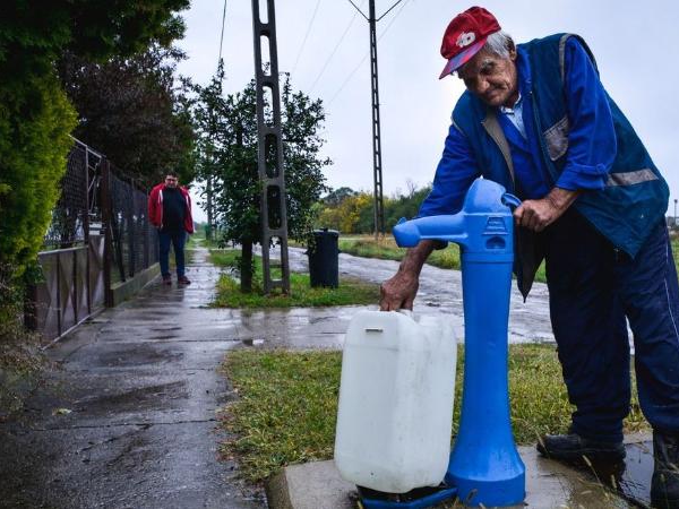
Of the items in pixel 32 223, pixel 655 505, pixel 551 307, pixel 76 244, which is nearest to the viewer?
pixel 655 505

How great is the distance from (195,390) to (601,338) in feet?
8.07

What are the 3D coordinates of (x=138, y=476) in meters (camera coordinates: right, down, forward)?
(-0.81, 0.90, 2.80)

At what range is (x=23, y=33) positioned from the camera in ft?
12.0

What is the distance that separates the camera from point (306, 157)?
10264mm

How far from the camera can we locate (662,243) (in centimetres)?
245

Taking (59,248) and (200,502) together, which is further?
(59,248)

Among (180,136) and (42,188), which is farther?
(180,136)

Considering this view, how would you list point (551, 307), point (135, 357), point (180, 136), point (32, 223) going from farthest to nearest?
point (180, 136) → point (135, 357) → point (32, 223) → point (551, 307)

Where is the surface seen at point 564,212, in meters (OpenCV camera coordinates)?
(0.78, -0.15, 2.41)

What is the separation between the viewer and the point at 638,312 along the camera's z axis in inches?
95.1

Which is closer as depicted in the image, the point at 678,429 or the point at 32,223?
the point at 678,429

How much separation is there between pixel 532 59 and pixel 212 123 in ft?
26.1

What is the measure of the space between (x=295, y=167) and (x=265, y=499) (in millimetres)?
7885

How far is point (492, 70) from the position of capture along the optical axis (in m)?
2.47

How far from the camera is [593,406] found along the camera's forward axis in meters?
2.77

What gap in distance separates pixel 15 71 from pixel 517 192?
2893 millimetres

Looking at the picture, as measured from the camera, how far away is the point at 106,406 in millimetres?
3844

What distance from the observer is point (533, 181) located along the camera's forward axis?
259 centimetres

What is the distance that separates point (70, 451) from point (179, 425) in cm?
55

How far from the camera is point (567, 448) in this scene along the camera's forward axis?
274 cm

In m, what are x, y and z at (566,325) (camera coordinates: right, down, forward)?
(0.90, 0.28, 2.74)

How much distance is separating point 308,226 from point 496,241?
25.8 ft
